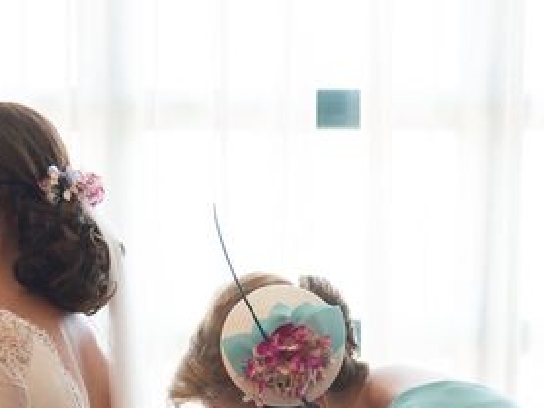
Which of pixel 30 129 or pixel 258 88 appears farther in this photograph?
pixel 258 88

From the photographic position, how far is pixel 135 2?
120 inches

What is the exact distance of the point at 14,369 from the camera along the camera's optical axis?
178cm

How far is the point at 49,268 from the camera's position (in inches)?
75.9

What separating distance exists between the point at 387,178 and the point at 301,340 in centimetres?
127

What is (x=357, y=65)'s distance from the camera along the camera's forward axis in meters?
3.17

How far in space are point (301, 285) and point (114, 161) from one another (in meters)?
1.16

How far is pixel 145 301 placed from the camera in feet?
9.96

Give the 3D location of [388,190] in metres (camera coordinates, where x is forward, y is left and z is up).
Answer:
(3.09, -0.26, 0.03)

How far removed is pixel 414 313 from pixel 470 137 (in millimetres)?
411

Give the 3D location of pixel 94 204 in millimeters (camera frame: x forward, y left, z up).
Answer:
(1986, 252, 0)

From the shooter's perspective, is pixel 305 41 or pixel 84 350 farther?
pixel 305 41

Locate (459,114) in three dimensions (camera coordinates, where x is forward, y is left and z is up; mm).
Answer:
(3135, -418, 200)

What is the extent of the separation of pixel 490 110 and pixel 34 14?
1.03m

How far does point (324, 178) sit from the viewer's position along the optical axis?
123 inches

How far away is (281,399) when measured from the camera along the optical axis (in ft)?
6.13

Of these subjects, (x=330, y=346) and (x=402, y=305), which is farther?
(x=402, y=305)

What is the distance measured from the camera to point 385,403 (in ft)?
6.53

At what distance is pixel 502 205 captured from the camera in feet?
10.3

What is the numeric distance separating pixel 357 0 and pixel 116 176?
0.66 m

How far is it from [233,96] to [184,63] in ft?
0.42
